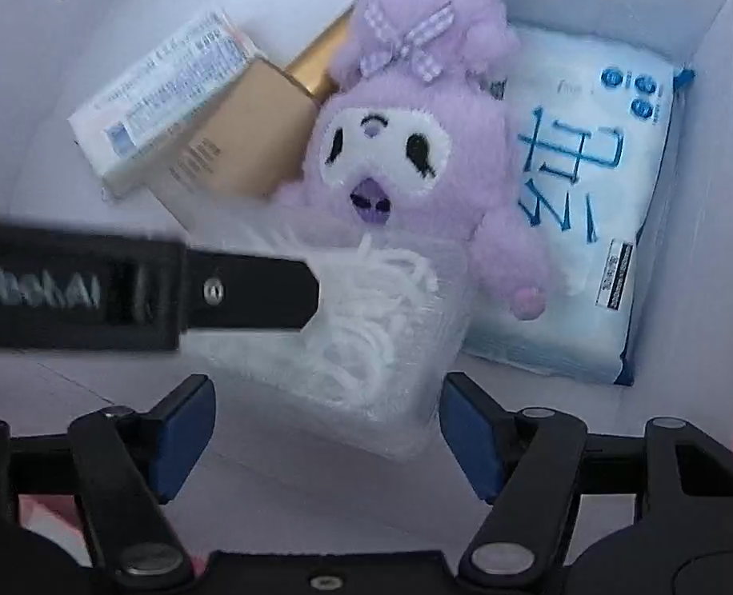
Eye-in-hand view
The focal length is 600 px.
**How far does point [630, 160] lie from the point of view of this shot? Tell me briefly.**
7.1 inches, roughly.

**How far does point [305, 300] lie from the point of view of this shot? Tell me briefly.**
5.1 inches, roughly.

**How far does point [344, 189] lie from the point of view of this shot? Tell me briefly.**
7.2 inches, roughly.

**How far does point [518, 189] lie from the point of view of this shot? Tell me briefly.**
6.7 inches, roughly.

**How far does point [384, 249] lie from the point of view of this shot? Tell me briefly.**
5.5 inches, roughly.

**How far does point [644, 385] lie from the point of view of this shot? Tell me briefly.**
6.5 inches, roughly.

